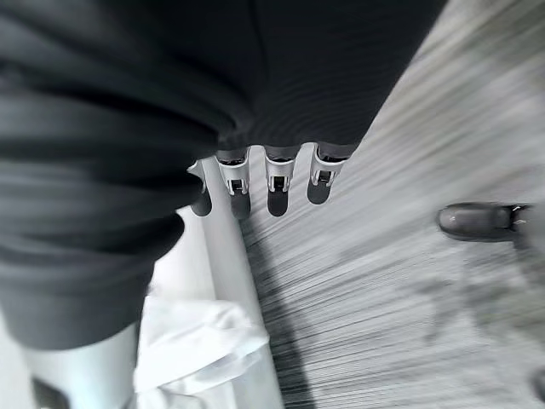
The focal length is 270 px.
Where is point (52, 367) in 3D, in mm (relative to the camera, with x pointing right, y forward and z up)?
(-50, 65, -36)

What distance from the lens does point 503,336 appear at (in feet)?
1.611

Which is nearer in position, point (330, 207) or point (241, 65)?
point (241, 65)

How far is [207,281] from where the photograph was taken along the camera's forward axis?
474 mm

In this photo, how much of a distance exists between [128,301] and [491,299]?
656 mm

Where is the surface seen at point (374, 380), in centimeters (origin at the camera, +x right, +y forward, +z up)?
(25.0, 58.8, -35.5)

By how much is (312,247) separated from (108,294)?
0.654 m

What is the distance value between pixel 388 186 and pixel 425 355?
0.361 m

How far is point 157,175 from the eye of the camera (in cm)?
6.1

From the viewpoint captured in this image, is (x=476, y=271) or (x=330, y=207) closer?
(x=476, y=271)

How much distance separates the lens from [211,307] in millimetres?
440

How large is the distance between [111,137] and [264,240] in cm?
71.3

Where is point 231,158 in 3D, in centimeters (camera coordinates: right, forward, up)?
(-1.3, 12.7, 2.8)

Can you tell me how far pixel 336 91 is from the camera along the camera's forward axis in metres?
0.074

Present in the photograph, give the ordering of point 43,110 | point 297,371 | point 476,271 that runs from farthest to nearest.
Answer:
point 297,371
point 476,271
point 43,110

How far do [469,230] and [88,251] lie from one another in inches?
24.63

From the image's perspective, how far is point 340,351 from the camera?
62.7 cm

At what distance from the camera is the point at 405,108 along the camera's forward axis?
624mm

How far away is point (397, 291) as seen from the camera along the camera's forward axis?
58.2cm

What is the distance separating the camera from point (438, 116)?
0.592 meters

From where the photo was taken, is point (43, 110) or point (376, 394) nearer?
point (43, 110)

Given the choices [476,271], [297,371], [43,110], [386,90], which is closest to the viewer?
[43,110]

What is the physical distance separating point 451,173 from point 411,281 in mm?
243
